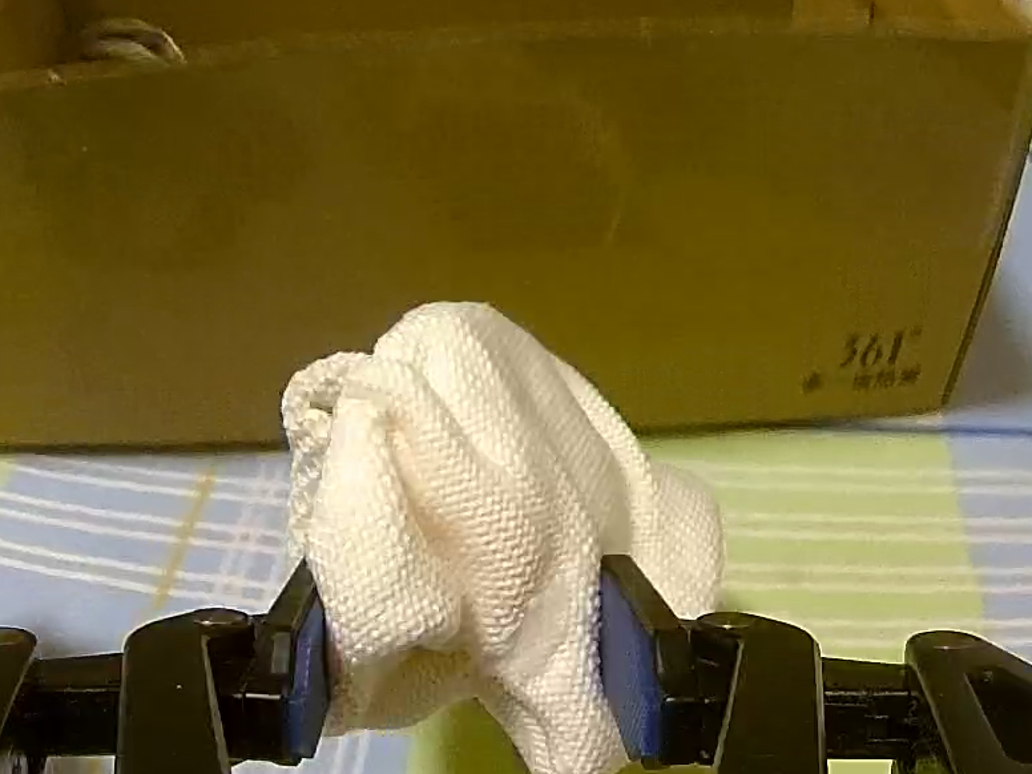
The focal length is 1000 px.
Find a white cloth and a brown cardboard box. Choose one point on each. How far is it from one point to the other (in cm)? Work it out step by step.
White cloth: at (467, 476), depth: about 12.9 cm
Brown cardboard box: at (658, 87), depth: about 21.1 cm
Offset across the image: about 8.4 cm
Depth offset = 21.1 - 12.9 = 8.2 cm
Total distance = sqrt(offset across the image^2 + depth offset^2) = sqrt(8.4^2 + 8.2^2) = 11.7 cm
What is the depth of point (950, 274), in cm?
24.8
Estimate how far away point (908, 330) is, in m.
0.262
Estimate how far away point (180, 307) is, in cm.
25.4
